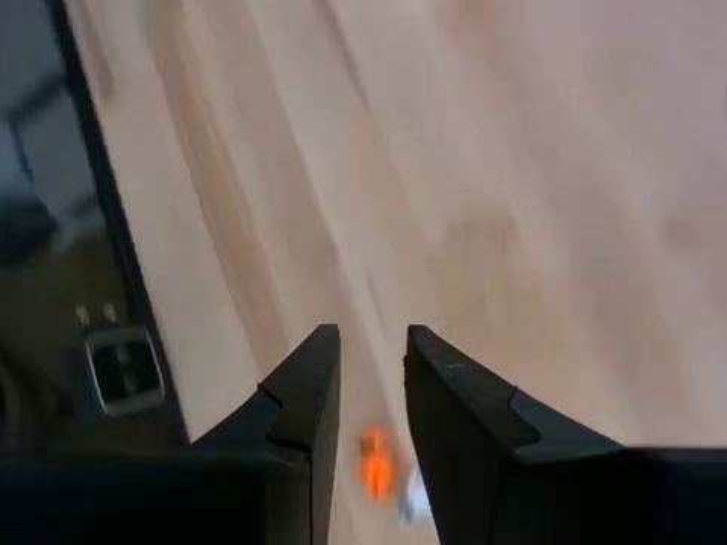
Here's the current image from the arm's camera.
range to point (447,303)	24.0 centimeters
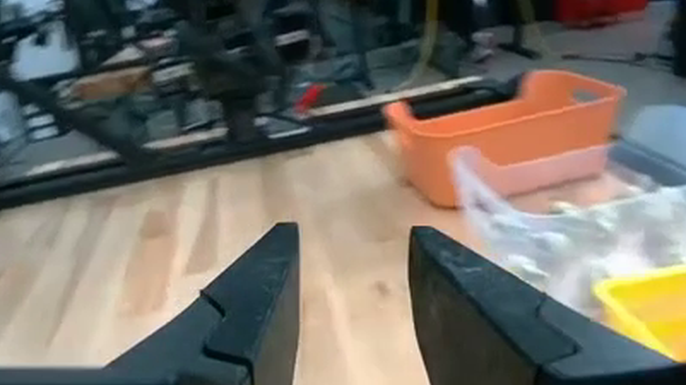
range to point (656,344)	25.7 centimeters
